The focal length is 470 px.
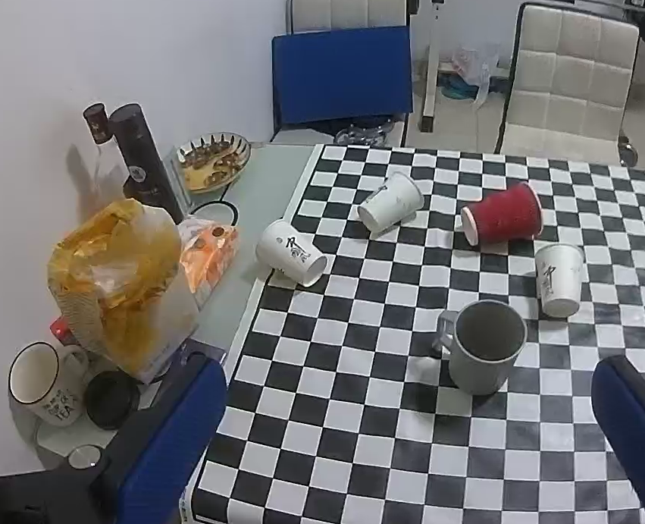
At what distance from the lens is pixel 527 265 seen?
2.177 feet

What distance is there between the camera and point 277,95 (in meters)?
1.432

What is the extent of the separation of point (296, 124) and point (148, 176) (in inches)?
36.61

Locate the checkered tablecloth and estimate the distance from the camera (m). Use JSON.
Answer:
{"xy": [630, 286], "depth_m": 0.609}

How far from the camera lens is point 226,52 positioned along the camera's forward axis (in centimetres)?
107.9

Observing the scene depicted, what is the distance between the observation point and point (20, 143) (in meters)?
0.530

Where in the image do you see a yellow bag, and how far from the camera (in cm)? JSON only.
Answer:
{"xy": [119, 286], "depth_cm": 44.1}

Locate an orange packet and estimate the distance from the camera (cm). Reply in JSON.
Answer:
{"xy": [205, 251], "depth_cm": 69.0}

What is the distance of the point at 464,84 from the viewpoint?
227.5cm

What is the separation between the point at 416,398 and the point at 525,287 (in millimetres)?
241

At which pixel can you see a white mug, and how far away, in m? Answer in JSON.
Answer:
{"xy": [42, 382], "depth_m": 0.556}

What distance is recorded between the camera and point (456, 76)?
2.295 metres

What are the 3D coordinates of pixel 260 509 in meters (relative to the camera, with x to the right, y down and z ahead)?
(-0.083, 0.288, 0.488)

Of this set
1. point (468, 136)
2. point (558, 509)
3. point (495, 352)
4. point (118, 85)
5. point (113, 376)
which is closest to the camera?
point (558, 509)

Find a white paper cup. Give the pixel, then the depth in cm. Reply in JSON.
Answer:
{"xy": [558, 278], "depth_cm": 57.3}

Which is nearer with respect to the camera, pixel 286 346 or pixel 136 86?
pixel 286 346

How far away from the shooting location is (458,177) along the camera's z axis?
80.9 centimetres

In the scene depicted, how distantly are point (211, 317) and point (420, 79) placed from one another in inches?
85.90

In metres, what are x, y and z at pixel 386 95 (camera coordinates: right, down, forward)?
(0.197, -0.538, 1.435)

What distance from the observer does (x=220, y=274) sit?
0.712 metres

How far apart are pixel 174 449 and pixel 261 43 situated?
1.361 meters

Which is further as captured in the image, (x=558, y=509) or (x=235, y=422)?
(x=235, y=422)

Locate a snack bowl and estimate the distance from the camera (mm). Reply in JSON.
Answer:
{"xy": [213, 160], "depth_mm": 900}
